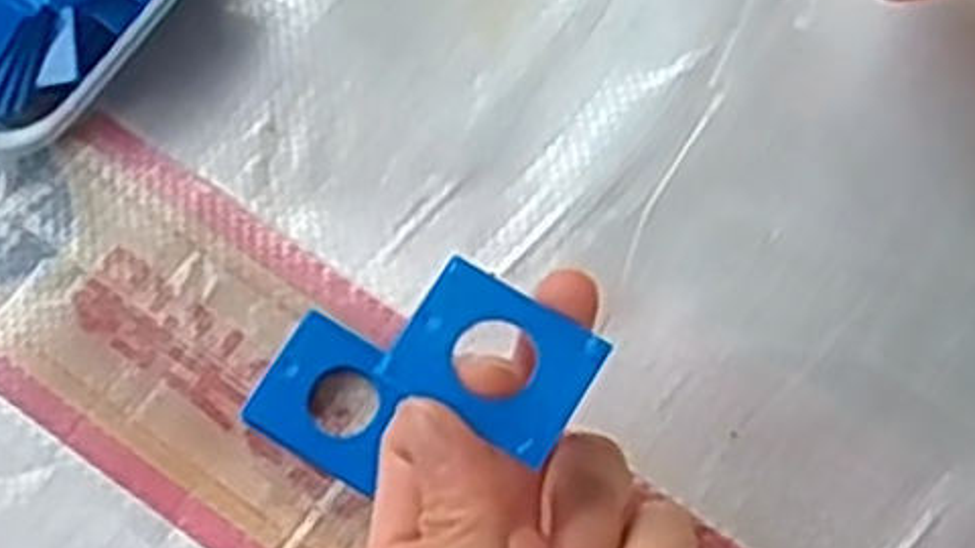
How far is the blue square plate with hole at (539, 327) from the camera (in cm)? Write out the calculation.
Edges: (404, 326), (574, 415)
True size ≈ 4.1 cm
Apparent size = √((574 - 404)² + (415 - 326)²) = 192 px
Focal length ≈ 1420 px
Depth = focal length · true size / apparent size = 1420 · 4.1 / 192 = 30.3 cm
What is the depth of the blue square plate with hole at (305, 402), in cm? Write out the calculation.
Edges: (243, 408), (375, 488)
True size ≈ 3.9 cm
Apparent size = √((375 - 243)² + (488 - 408)²) = 154 px
Depth = focal length · true size / apparent size = 1420 · 3.9 / 154 = 36.0 cm
